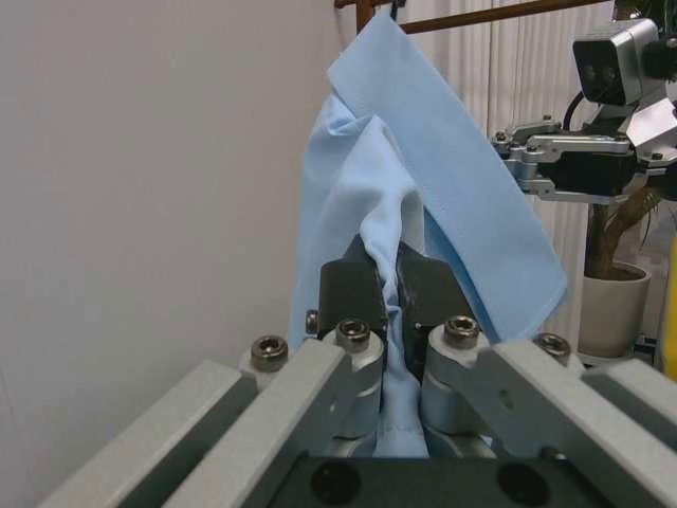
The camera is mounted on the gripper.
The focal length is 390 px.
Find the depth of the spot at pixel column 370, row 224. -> Maybe 16.6 centimetres.
